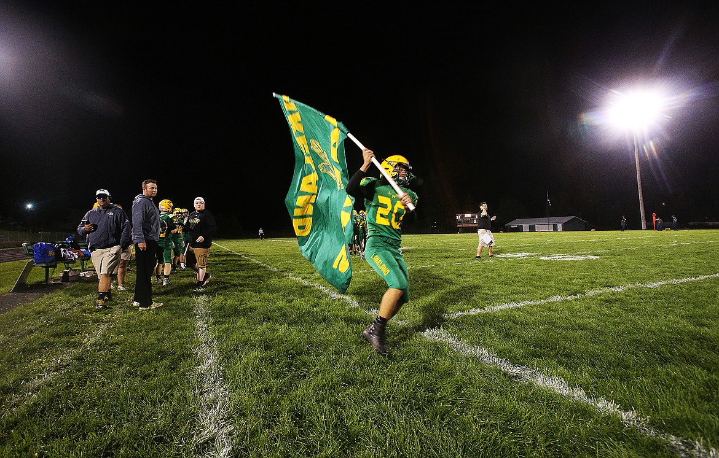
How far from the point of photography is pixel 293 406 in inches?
93.7

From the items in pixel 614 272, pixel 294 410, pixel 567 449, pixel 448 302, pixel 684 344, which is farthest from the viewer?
pixel 614 272

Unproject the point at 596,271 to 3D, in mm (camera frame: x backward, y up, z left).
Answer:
(-8031, -1110, -6159)

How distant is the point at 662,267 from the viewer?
8.23 meters

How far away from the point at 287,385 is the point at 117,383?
1.58 metres

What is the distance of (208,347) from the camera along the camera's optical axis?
3643mm

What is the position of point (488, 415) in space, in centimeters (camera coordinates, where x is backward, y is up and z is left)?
(-221, -134, -92)

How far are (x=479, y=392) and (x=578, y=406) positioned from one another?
68 centimetres

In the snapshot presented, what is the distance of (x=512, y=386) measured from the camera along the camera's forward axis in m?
2.58

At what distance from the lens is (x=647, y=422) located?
81.3 inches

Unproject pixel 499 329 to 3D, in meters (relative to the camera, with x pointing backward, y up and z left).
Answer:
(-3.95, -1.29, -1.79)

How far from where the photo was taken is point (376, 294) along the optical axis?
614cm

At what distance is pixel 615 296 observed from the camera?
17.8 ft

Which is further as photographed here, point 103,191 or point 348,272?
point 103,191

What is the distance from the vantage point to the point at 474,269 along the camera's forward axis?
9.05 meters

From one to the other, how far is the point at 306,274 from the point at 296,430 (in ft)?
22.6

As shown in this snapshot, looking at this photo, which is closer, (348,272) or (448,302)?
(348,272)

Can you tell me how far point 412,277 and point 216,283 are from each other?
5.10 meters

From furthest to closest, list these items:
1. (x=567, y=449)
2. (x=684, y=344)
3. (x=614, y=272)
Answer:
(x=614, y=272) → (x=684, y=344) → (x=567, y=449)

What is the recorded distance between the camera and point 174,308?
5566mm

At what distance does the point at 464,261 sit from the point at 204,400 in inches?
396

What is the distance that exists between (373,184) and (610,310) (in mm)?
4009

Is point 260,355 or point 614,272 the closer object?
point 260,355
